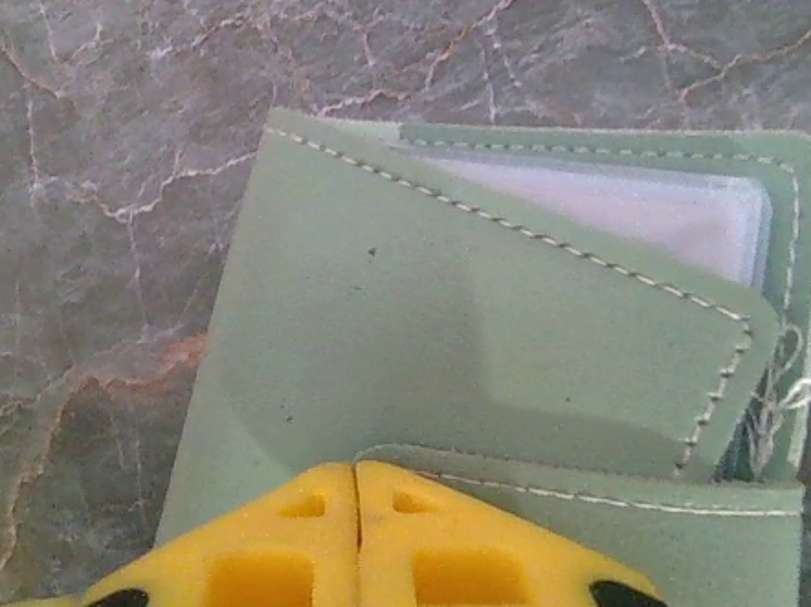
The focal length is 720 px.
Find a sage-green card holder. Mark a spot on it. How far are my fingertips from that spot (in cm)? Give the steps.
Where the fingertips would meet: pixel (364, 503), depth ≈ 9.3 cm
Sage-green card holder: pixel (417, 318), depth ≈ 9.2 cm
Forward = object depth - fingertip depth = 9.2 - 9.3 = -0.1 cm
Right of the fingertips ≈ 0.7 cm
Down from the fingertips ≈ -2.4 cm
Straight-line distance = √(forward² + right² + down²) = √((-0.1)² + 0.7² + (-2.4)²) = 2.5 cm
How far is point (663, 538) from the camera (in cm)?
7.7
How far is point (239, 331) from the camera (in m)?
0.10
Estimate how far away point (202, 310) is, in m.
0.11
